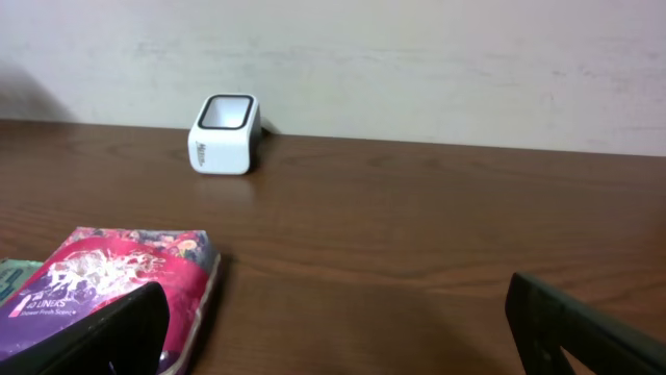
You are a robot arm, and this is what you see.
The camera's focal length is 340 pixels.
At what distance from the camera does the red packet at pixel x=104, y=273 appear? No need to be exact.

Around 240 millimeters

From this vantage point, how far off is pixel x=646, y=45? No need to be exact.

Around 496 millimeters

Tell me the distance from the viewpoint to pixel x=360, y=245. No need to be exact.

Around 368 millimeters

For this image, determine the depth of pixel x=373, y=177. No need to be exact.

Around 492 millimeters

